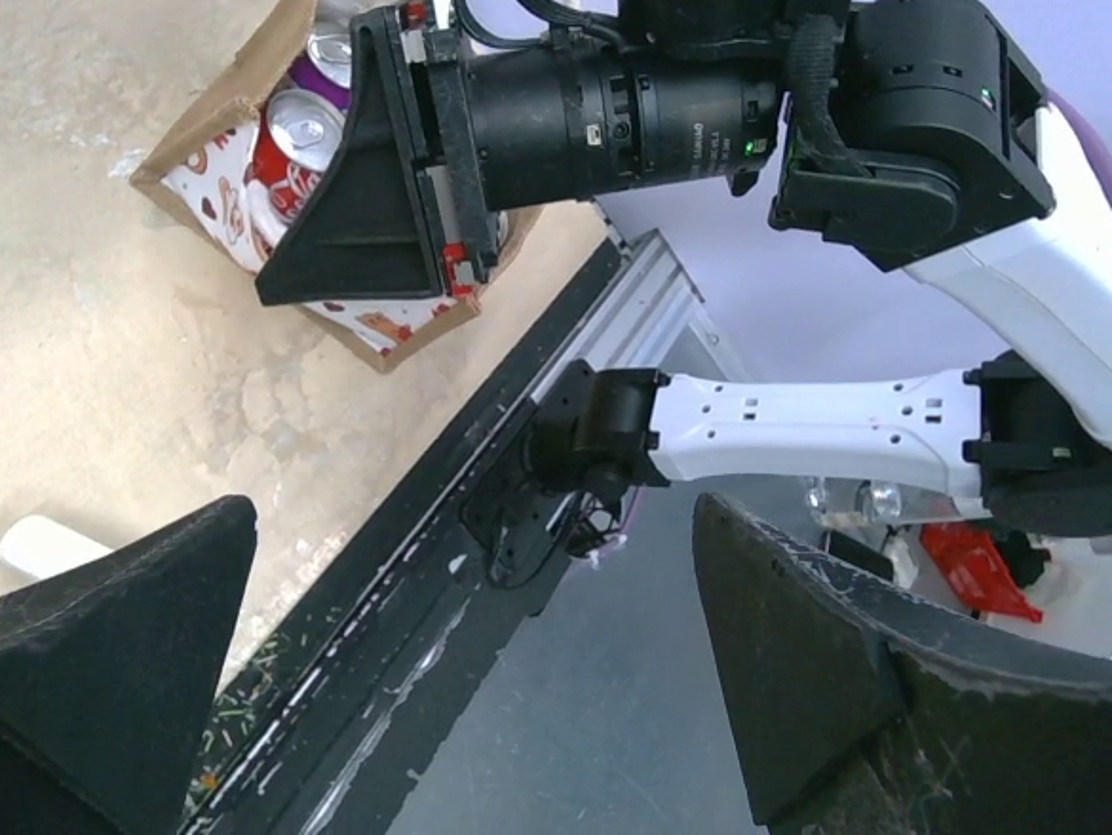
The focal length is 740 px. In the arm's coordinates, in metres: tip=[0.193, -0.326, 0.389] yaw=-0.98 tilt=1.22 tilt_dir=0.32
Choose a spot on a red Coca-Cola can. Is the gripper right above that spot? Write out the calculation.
Red Coca-Cola can: pixel (303, 126)
Spot straight below the gripper: (124, 576)
Gap right in the picture ≈ 0.024 m
Gap up in the picture ≈ 0.220 m
Picture right, in the arm's axes = (cos(yaw), sin(yaw)) = (cos(-0.98), sin(-0.98)) = (0.557, -0.830)
Picture up, in the arm's axes = (-sin(yaw), cos(yaw)) = (0.830, 0.557)
Move = gap right × picture right + gap up × picture up = 0.024 × (0.557, -0.830) + 0.220 × (0.830, 0.557) = (0.196, 0.103) m
Target = tip + move = (0.193, -0.326) + (0.196, 0.103) = (0.389, -0.223) m
Length of the move = √(0.196² + 0.103²) = 0.221 m
Lined up (within 0.02 m)? 0.221 ≥ 0.02, so no
